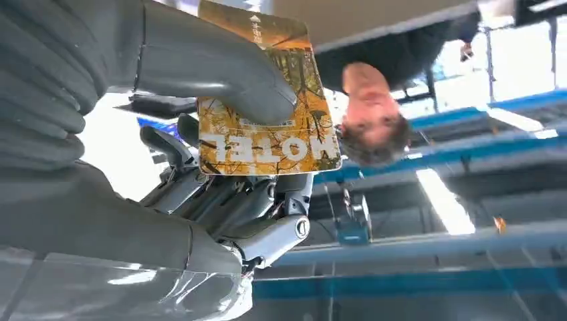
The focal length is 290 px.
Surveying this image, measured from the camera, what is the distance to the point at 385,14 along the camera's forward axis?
0.32 metres
